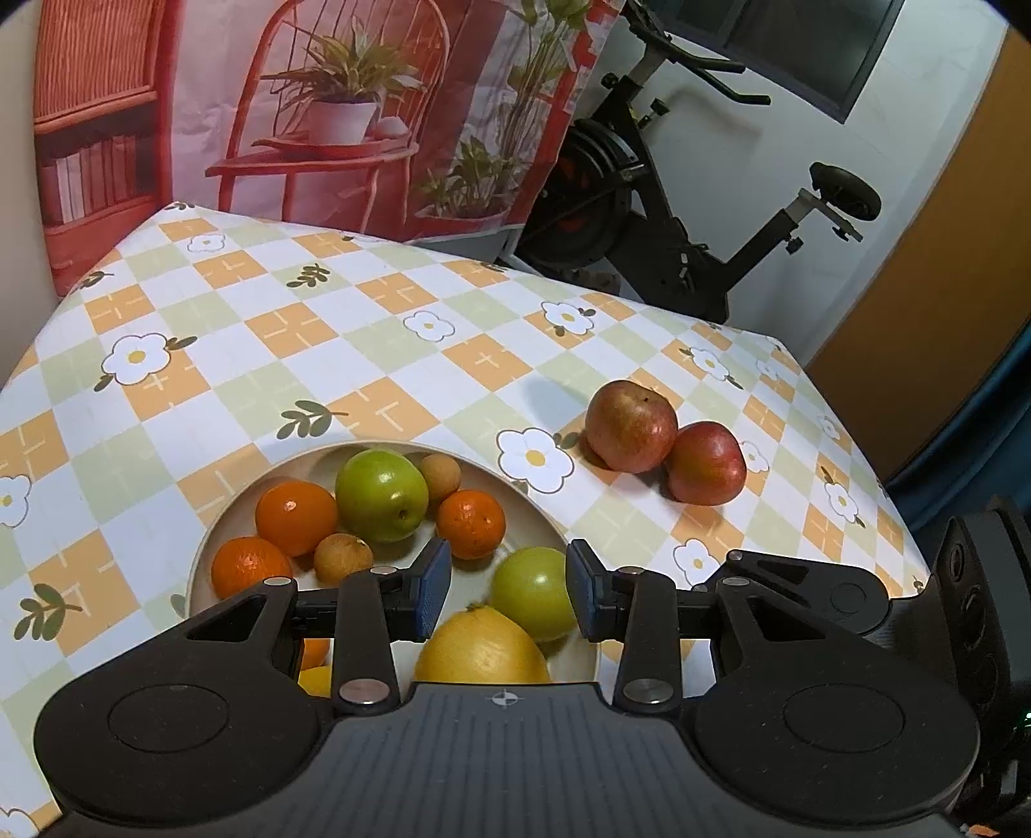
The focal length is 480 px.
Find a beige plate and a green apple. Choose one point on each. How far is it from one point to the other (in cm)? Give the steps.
Beige plate: pixel (571, 659), depth ≈ 22.1 cm
Green apple: pixel (381, 493), depth ≈ 22.1 cm
Gap in the image plane ≈ 12.4 cm
Depth gap = 22.1 − 22.1 = 0.0 cm
Total distance = √(gap in the image plane² + depth gap²) = √(12.4² + 0.0²) = 12.4 cm
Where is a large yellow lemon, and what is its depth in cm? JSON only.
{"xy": [477, 647], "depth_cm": 16.1}
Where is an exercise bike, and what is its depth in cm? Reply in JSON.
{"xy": [581, 222], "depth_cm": 134.6}
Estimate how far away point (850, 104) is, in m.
0.891
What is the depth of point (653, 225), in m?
1.241
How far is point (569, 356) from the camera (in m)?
0.432
